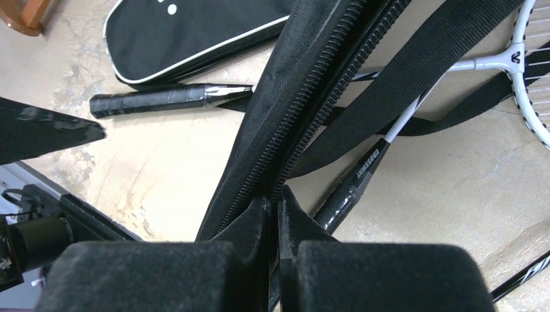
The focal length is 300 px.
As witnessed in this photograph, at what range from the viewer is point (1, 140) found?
13.4 cm

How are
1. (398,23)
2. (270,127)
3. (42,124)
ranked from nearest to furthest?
(270,127) → (42,124) → (398,23)

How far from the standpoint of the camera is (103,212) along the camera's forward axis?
0.396 meters

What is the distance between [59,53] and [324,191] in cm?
40.3

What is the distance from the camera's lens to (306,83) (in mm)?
103

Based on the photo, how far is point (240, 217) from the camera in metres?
0.099

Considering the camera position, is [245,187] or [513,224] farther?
[513,224]

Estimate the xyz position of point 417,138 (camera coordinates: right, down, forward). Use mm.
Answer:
(120, -15, 245)

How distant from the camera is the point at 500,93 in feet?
0.718

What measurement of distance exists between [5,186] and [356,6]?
1.967ft

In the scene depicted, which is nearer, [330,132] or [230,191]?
[230,191]

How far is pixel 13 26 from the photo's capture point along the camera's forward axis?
15.25 inches

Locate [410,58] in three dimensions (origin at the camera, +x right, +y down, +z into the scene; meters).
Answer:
(0.079, -0.057, 0.170)

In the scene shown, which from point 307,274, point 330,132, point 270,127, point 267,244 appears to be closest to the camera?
point 307,274

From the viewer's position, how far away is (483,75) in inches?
8.77

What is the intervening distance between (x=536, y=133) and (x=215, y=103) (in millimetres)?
268

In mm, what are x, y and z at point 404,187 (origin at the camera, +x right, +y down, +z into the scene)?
(112, 27, 252)

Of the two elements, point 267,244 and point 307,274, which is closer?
point 307,274

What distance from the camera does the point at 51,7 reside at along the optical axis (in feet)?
1.319

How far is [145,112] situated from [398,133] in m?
0.265

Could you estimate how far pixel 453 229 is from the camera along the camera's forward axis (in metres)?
0.240

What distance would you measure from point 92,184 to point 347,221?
0.342m

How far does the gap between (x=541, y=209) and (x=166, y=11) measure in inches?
15.04
